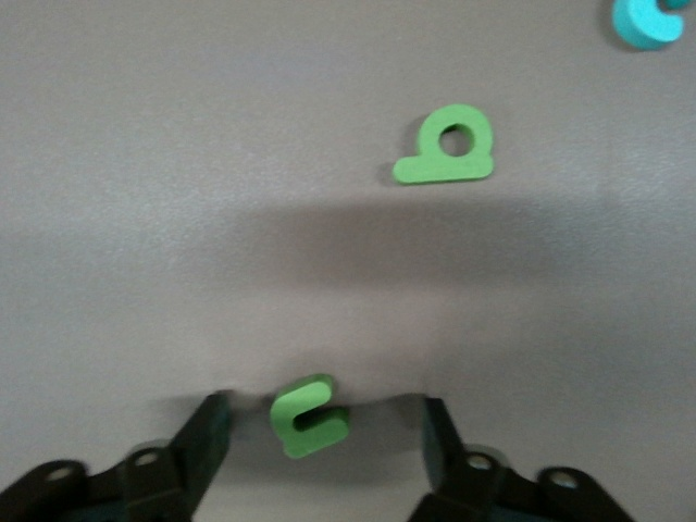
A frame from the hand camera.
If a cloth is pulled across the picture starting from the right edge, which gets covered first: the small green letter at (309, 417) or the teal curl at (647, 19)? the teal curl
If some code reports x(the small green letter at (309, 417)) > x(the teal curl at (647, 19)) for this photo, which way across the image, right or left, does its x-axis run? left
In OpenGL-style texture coordinates with v = 0 at the bottom of the image, which has the smaller v, the teal curl at (647, 19) or the small green letter at (309, 417)? the small green letter
If you slide a sheet of paper down over the printed photo from its top edge, which of the small green letter at (309, 417) or the teal curl at (647, 19) gets hidden first? the teal curl
